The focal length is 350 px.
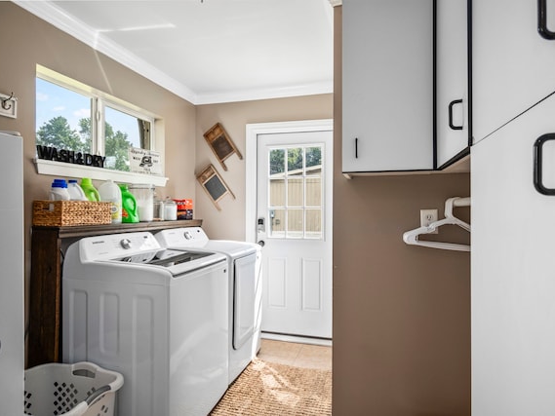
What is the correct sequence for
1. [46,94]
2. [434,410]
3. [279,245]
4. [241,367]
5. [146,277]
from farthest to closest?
1. [279,245]
2. [241,367]
3. [46,94]
4. [146,277]
5. [434,410]

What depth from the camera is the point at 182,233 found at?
9.62 feet

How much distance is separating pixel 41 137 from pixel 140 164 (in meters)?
0.74

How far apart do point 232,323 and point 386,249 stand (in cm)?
139

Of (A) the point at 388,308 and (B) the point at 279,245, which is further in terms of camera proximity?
(B) the point at 279,245

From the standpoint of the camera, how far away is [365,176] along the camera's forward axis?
5.21 feet

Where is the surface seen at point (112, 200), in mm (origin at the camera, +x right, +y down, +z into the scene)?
(-1095, -52, 2364)

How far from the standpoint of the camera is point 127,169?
280 cm

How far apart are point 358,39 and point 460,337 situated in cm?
129

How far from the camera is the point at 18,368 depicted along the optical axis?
4.32ft

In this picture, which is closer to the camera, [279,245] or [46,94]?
[46,94]

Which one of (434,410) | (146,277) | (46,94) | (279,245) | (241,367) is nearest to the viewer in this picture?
(434,410)

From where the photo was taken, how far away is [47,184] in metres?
2.06

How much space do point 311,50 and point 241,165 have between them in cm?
132

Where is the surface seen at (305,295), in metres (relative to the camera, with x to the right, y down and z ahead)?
(0.27, 0.84, 3.33)

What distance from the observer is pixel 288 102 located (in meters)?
3.36

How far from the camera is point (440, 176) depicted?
149cm

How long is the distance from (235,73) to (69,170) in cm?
156

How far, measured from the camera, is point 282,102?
3.38 meters

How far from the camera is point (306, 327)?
3.33 m

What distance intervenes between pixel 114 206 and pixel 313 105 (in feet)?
6.37

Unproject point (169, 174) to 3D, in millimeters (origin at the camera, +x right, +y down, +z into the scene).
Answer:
(-975, -299, 3191)
